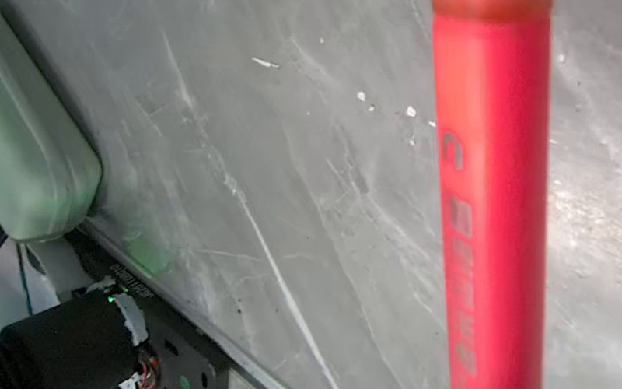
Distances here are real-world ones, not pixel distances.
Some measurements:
pixel [33, 28]–pixel [371, 110] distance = 0.316 metres.
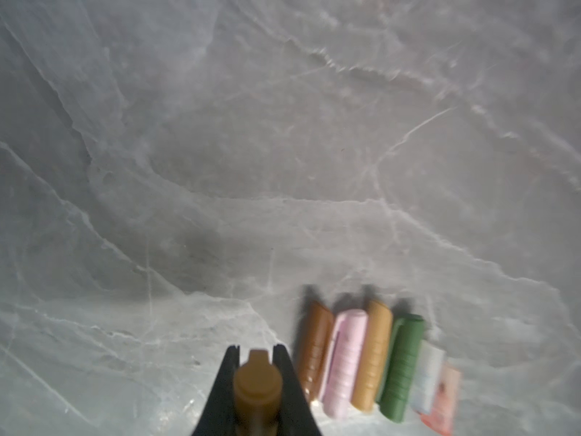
pixel [118, 101]–pixel [324, 220] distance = 0.134 metres.
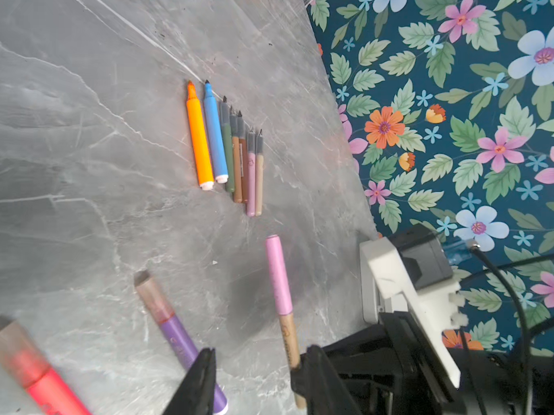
pixel [250, 217]–pixel [330, 74] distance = 0.524 metres.
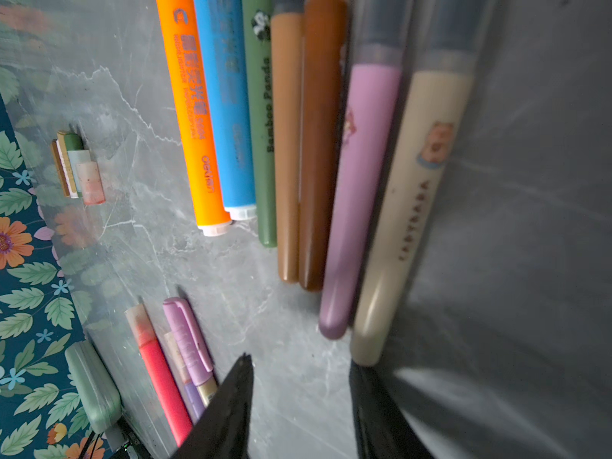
pixel [249, 401]–pixel [18, 32] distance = 0.470 metres.
